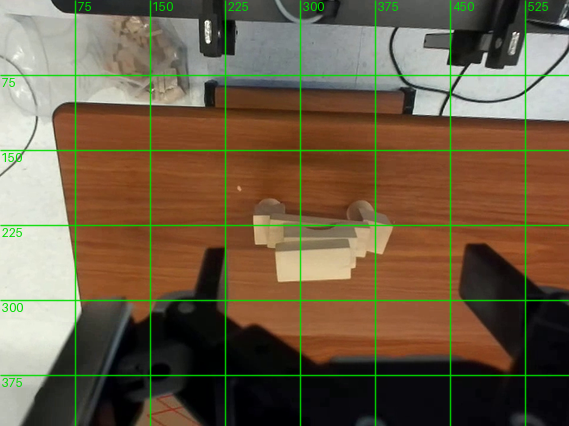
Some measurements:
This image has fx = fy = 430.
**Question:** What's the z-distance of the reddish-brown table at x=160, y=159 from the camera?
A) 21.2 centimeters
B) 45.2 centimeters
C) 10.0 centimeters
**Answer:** B

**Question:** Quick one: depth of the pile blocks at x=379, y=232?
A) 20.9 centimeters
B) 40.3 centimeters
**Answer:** B

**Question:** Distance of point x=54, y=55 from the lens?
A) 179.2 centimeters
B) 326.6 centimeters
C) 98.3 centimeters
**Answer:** C

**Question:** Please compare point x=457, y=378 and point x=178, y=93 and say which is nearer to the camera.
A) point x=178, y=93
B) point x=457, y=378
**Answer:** B

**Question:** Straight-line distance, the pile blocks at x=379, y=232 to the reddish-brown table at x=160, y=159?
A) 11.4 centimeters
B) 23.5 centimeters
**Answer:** B

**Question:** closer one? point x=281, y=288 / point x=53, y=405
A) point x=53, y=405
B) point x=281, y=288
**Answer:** A

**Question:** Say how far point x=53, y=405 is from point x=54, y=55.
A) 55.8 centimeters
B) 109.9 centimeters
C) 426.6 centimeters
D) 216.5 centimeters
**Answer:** B

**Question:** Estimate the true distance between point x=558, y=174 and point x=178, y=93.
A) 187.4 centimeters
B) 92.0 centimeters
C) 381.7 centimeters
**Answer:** B

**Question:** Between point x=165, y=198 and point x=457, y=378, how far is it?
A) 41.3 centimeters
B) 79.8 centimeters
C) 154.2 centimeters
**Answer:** A

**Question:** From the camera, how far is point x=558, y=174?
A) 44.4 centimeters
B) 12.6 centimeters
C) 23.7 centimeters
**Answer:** A

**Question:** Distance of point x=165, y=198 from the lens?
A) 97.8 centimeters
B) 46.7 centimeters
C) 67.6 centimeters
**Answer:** B

